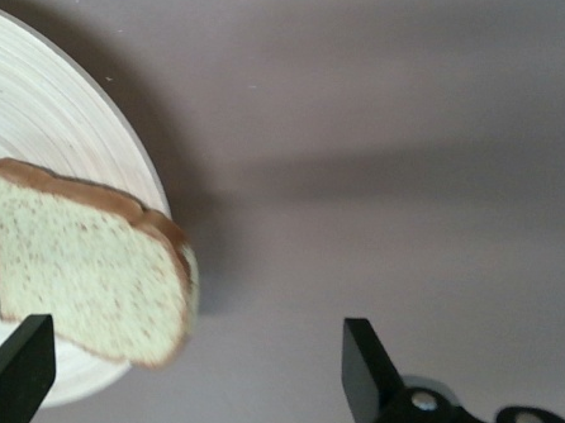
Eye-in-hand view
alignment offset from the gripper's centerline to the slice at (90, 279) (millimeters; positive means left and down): (+73, +31)
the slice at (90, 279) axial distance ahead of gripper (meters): 0.12
